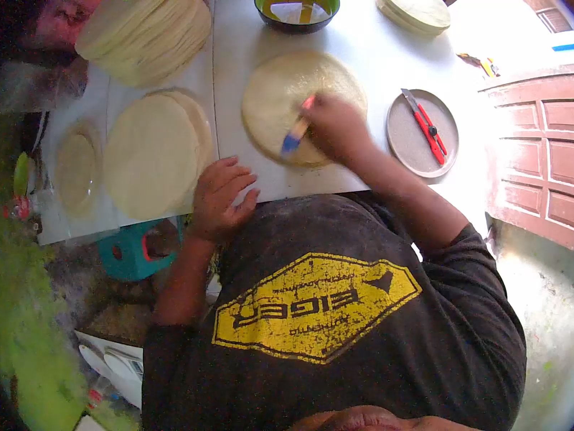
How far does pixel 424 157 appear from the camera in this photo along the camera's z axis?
1.259 feet

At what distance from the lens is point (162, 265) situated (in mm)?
336

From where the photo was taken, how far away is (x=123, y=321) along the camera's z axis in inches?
14.36

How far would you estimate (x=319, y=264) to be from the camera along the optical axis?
249 millimetres

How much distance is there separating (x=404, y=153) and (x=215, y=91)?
39.2 centimetres

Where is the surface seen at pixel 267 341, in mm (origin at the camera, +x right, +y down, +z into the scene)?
(-20, 119, 186)

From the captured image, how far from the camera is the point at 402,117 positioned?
36.9 centimetres

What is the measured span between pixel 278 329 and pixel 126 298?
0.378 meters

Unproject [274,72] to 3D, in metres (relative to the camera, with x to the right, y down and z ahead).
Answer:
(-0.030, -0.284, 0.370)

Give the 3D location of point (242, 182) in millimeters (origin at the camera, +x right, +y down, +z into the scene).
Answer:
(-66, -49, 317)

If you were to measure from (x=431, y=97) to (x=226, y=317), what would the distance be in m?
0.552

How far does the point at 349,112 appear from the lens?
0.940 ft

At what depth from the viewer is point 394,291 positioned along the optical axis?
200mm

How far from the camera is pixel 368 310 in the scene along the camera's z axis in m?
0.189

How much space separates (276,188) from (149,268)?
0.282 metres

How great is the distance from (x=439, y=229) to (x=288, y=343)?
0.248 metres

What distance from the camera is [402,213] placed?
0.950 ft
